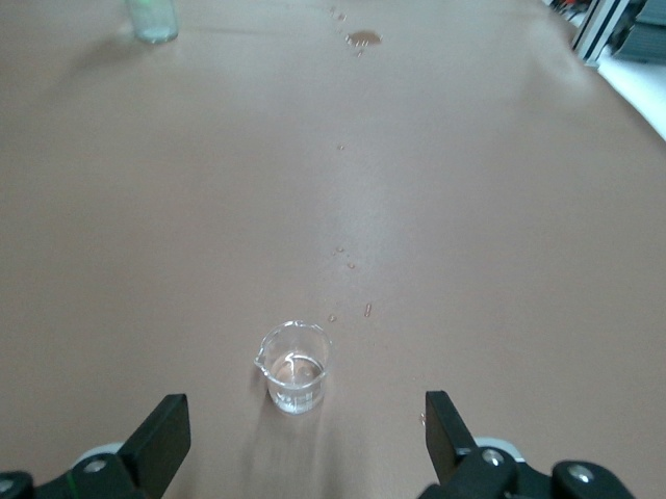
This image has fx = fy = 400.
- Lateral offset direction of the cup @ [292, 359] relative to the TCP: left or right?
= left
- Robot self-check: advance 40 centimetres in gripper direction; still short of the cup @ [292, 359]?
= No.
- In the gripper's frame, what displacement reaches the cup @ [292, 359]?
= Left by 2.2 centimetres / down by 4.7 centimetres / forward by 16.1 centimetres.
